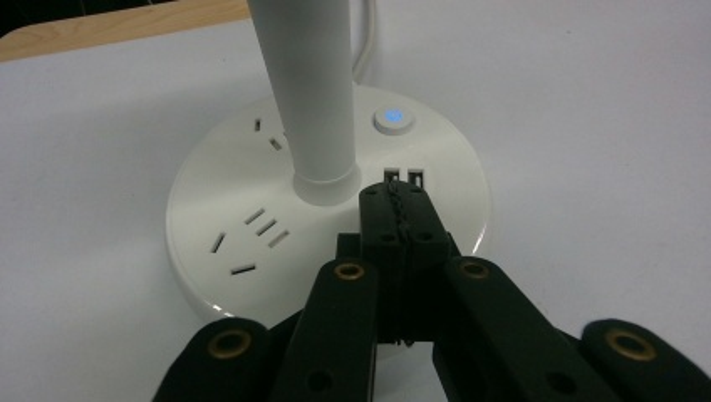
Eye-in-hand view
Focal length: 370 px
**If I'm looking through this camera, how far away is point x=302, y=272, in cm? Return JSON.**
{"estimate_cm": 11.1}

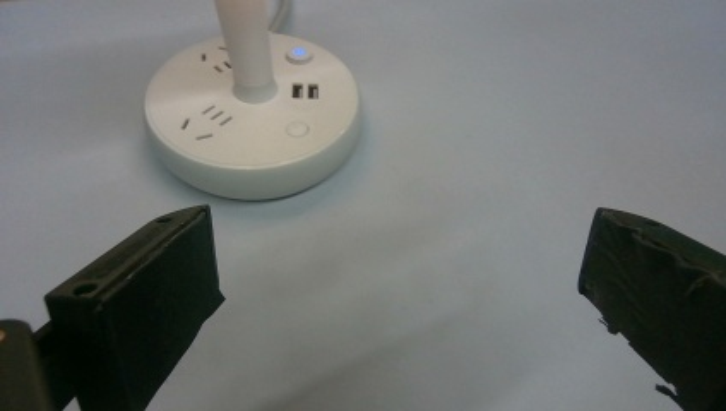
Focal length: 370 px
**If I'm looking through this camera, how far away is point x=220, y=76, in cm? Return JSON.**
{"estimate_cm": 20.8}

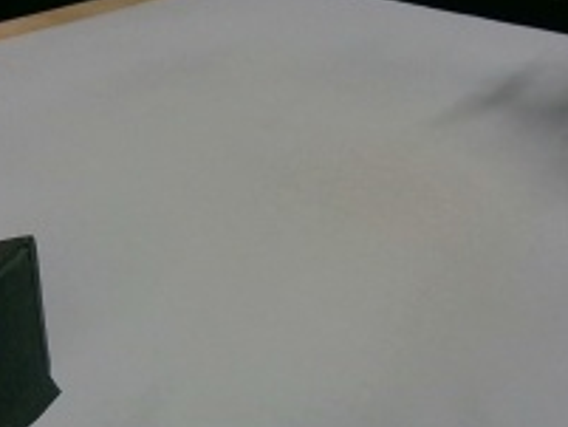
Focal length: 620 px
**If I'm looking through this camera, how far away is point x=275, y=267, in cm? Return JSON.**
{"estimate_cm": 25.8}

